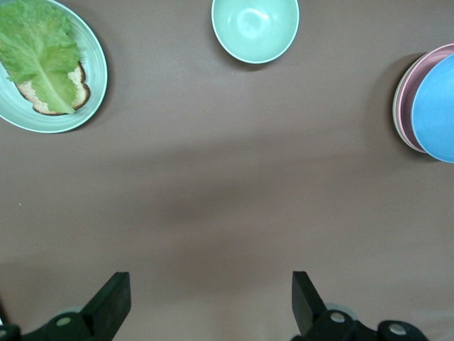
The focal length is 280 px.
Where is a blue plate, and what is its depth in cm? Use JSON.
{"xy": [433, 110], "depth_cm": 50.0}
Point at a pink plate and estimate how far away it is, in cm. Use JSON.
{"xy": [410, 82], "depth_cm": 48.8}
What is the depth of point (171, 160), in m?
0.499
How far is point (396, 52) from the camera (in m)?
0.501
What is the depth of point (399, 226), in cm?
59.7
